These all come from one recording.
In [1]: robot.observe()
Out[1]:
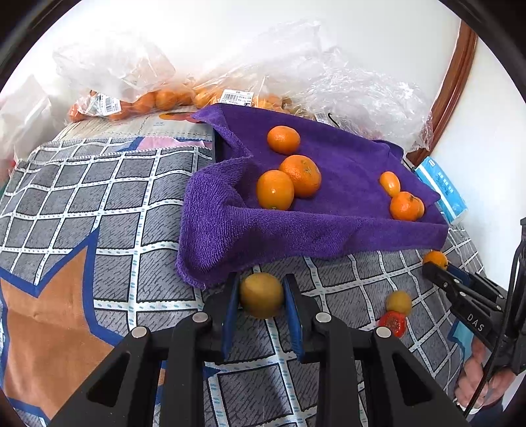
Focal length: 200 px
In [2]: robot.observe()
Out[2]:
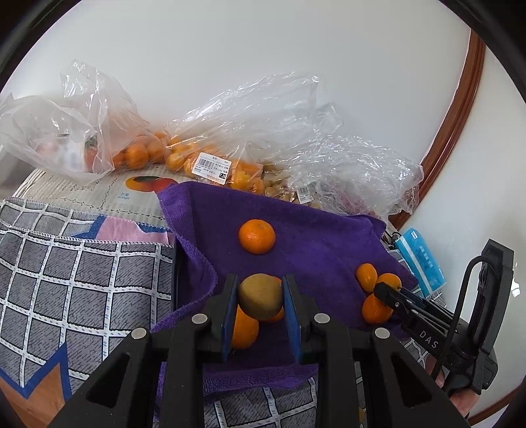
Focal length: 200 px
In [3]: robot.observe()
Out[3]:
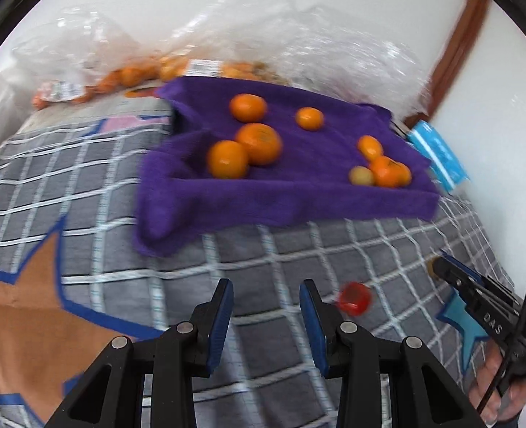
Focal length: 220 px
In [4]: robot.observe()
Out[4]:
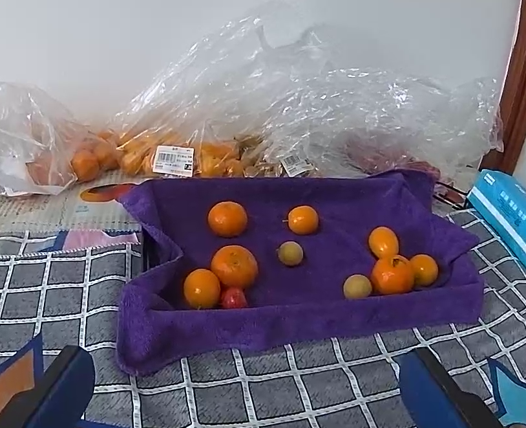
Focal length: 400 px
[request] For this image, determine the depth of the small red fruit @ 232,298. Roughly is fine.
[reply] 0.32 m
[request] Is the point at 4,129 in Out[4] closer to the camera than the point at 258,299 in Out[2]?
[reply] No
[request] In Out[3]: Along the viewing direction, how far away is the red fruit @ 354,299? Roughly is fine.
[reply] 0.14 m
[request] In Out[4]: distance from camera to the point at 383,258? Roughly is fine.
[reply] 0.37 m
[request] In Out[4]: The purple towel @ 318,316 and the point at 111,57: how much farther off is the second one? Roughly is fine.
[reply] 0.20 m
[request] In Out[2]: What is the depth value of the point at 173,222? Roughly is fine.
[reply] 0.17 m
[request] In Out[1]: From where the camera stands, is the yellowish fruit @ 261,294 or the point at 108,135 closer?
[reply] The yellowish fruit @ 261,294
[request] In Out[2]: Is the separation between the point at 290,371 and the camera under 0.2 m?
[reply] Yes
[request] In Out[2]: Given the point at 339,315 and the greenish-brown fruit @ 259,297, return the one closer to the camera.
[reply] The greenish-brown fruit @ 259,297
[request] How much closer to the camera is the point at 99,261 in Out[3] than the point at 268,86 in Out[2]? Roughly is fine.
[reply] 0.13 m
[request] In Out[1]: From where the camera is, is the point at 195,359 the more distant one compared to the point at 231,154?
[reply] No
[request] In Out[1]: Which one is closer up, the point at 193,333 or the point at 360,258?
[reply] The point at 193,333
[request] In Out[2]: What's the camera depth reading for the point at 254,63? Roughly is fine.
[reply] 0.27 m
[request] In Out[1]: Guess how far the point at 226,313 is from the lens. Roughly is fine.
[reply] 0.08 m
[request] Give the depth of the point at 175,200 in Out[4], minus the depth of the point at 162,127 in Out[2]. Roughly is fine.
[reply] 0.14 m
